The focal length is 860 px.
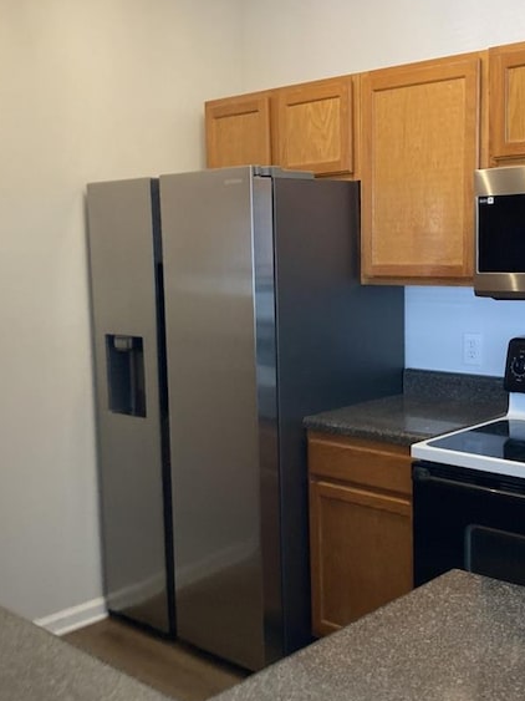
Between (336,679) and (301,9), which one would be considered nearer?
(336,679)

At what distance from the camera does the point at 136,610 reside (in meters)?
3.32

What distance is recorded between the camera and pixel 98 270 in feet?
10.7

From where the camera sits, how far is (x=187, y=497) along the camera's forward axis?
10.0 ft

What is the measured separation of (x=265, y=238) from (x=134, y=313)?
25.7 inches

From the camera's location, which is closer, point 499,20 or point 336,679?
point 336,679

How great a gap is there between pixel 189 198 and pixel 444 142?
2.82ft

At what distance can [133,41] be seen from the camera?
340 centimetres

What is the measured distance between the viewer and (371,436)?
271cm

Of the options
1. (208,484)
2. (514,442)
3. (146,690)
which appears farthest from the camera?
(208,484)

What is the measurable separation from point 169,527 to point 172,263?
3.16ft

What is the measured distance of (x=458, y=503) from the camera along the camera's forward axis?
239cm

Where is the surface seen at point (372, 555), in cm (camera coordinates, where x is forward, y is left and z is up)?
(277, -36, -67)

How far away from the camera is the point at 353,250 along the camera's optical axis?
9.90 feet

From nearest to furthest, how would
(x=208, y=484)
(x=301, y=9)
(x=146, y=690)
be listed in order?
(x=146, y=690) → (x=208, y=484) → (x=301, y=9)

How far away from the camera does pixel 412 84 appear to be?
2.78m

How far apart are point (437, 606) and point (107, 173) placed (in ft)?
8.18

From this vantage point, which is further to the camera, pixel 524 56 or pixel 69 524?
pixel 69 524

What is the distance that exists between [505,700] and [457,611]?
0.26 meters

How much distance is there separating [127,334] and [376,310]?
0.92 m

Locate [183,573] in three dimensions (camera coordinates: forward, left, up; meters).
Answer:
(3.11, 0.28, -0.80)

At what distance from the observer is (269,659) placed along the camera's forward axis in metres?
2.86

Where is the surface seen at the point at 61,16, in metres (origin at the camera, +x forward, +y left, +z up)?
(3.17, 0.73, 1.21)
